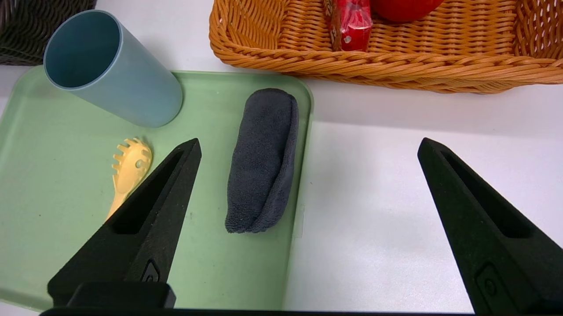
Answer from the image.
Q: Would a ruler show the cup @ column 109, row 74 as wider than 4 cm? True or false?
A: true
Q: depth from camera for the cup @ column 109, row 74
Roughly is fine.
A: 21 cm or so.
